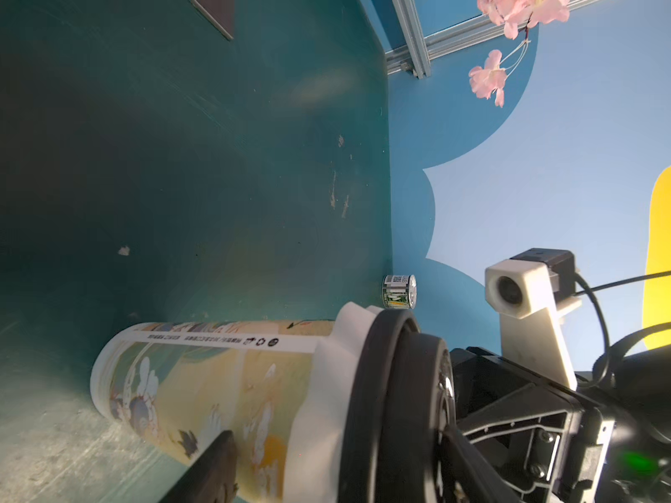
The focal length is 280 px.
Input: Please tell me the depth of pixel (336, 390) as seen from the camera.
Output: Approximately 7.8 cm
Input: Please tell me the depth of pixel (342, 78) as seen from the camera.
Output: Approximately 42.1 cm
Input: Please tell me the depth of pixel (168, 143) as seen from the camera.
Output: Approximately 19.4 cm
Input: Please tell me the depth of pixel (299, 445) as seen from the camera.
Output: Approximately 7.5 cm
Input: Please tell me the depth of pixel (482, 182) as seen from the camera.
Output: Approximately 60.9 cm
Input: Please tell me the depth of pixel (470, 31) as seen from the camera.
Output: Approximately 58.9 cm
